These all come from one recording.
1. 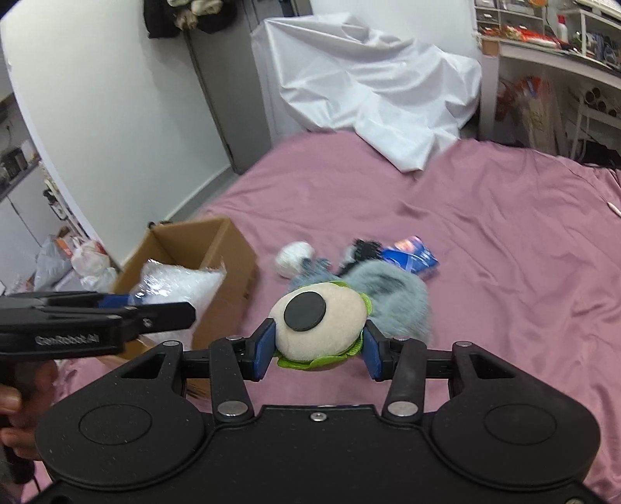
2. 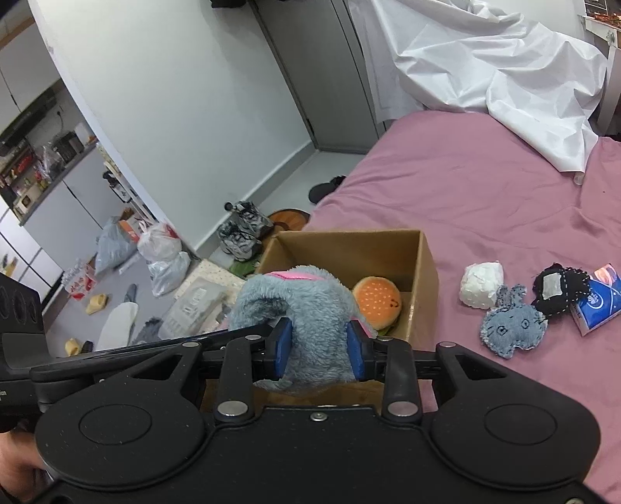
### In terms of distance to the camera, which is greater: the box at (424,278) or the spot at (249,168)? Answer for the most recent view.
the spot at (249,168)

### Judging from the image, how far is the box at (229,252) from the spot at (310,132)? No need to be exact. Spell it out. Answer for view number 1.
twenty inches

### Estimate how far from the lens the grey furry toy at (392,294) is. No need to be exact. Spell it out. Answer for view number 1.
nine inches

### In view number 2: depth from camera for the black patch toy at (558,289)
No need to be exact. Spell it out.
eight inches

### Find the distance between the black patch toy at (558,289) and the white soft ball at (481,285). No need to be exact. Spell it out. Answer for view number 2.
three inches

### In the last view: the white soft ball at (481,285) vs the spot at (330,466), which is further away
the white soft ball at (481,285)

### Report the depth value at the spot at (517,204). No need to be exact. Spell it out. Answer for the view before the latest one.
fourteen inches

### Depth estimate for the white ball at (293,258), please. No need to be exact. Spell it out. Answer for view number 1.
fourteen inches

